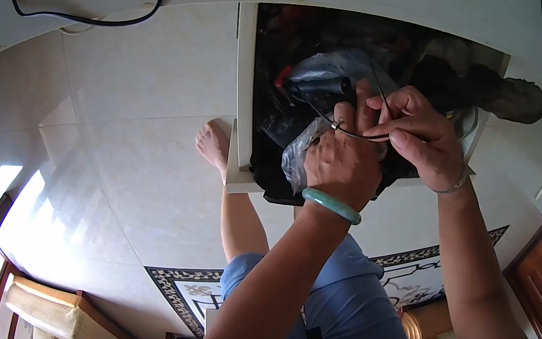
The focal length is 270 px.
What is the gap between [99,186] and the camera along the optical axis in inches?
32.85

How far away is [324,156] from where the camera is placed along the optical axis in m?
0.27

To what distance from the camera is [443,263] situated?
274 millimetres

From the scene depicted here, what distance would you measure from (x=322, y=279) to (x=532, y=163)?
1.36m

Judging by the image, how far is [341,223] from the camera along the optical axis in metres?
0.27

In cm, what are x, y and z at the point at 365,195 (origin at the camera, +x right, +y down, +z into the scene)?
(9.7, 2.8, 26.5)

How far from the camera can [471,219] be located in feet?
0.75

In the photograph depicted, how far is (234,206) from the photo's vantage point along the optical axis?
70.6 cm

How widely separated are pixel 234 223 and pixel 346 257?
302mm

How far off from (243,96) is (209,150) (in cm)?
49.8

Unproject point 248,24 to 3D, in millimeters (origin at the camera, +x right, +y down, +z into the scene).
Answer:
(-28, -149, 250)

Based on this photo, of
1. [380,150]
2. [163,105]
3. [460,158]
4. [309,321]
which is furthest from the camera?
[163,105]

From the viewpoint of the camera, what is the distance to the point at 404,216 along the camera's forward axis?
1.10 metres

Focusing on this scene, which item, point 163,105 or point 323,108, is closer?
point 323,108

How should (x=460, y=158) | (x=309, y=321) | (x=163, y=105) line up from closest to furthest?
(x=460, y=158), (x=309, y=321), (x=163, y=105)

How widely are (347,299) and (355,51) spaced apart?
0.40 m

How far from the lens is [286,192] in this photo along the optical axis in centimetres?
31.0

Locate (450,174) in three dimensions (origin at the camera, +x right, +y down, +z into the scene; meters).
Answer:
(0.169, 0.006, 0.214)

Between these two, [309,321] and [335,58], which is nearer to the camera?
[335,58]

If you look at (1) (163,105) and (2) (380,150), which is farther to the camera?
(1) (163,105)

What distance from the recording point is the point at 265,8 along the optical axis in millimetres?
316

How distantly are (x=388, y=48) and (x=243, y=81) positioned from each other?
21.1cm

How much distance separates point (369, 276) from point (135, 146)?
0.74 meters
